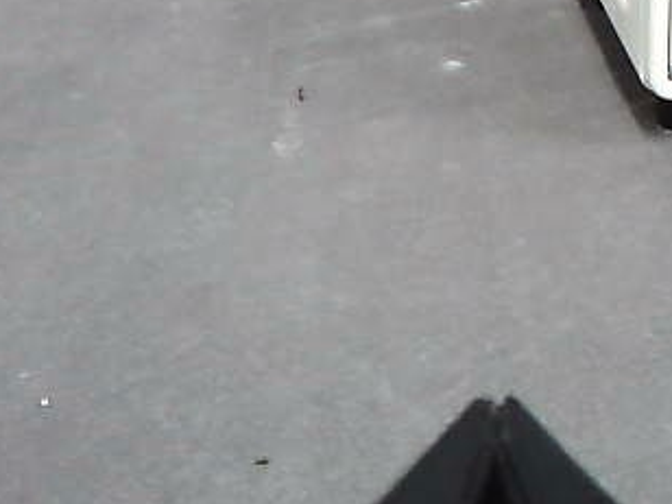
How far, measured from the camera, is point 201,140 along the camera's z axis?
0.463 meters

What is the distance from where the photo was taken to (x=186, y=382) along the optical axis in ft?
1.076

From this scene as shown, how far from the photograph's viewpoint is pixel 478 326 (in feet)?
1.065

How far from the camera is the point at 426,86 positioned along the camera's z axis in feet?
1.563

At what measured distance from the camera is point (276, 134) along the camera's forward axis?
0.459m

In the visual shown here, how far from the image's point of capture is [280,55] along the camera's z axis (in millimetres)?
531

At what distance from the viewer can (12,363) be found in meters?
0.351

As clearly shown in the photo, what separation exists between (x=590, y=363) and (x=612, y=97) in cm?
17.9

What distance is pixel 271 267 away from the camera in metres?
0.372

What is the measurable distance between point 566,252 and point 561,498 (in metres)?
0.259

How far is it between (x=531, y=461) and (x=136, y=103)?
1.391ft

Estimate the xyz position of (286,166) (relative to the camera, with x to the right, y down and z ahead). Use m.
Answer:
(-0.021, -0.037, 0.432)

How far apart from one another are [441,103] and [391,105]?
0.078 feet

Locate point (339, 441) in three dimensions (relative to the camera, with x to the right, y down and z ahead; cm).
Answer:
(0.1, 5.5, 29.3)

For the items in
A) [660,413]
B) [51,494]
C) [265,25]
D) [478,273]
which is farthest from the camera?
[265,25]

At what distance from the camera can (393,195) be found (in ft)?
1.309

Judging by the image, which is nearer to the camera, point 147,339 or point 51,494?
point 51,494

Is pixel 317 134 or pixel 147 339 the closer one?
pixel 147 339

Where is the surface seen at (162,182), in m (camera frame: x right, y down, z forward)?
(-0.072, -0.030, 0.438)

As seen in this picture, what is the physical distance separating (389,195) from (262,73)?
0.146 m

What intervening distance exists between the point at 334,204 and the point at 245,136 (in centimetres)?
7.9

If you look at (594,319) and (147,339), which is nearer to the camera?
(594,319)

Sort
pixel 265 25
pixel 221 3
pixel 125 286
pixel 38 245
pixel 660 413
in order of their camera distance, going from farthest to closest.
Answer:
pixel 221 3 > pixel 265 25 > pixel 38 245 > pixel 125 286 > pixel 660 413
